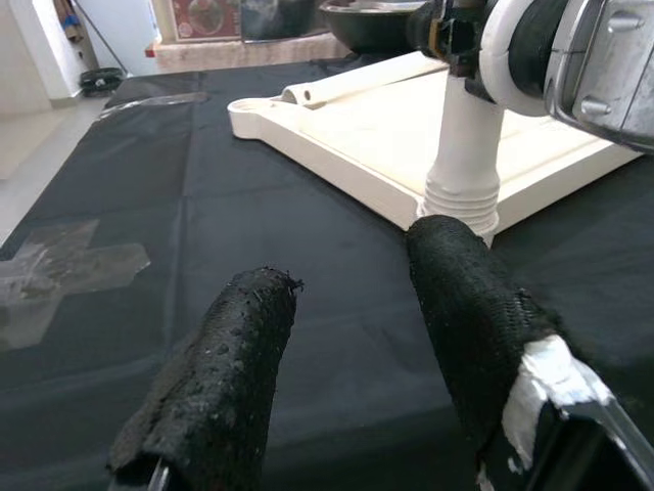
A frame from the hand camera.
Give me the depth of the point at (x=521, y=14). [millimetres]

171 millimeters

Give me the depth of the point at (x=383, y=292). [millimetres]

279 millimeters

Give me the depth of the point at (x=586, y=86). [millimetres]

151 millimeters

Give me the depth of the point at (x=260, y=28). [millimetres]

1112 millimeters

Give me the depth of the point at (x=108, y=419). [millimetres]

211 millimeters

